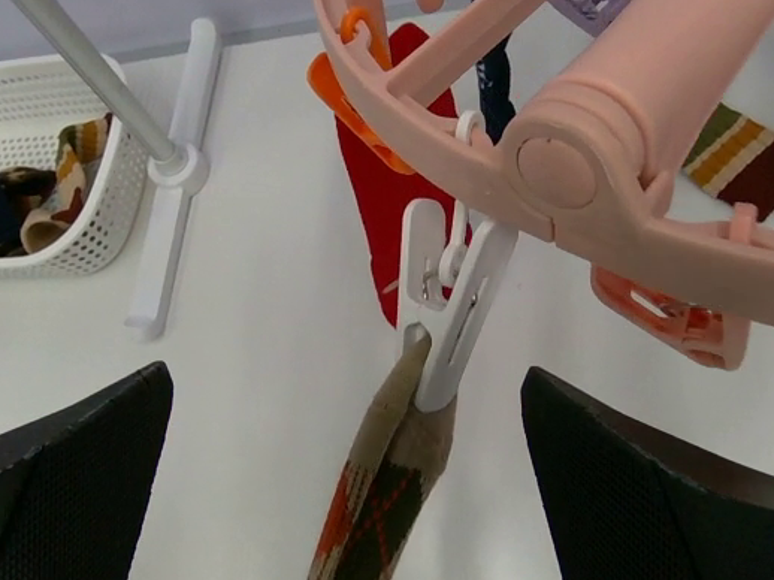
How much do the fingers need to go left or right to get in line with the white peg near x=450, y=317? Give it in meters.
0.024 m to the right or so.
